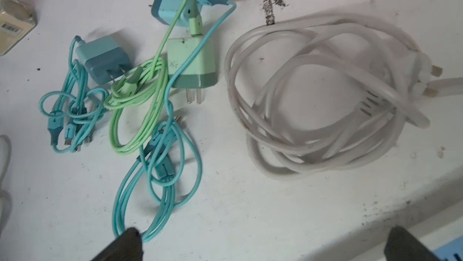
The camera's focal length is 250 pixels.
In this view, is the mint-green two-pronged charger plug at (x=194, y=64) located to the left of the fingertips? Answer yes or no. Yes.
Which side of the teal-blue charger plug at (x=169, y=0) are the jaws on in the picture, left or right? right
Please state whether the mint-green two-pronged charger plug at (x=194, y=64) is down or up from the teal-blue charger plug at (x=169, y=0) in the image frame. down
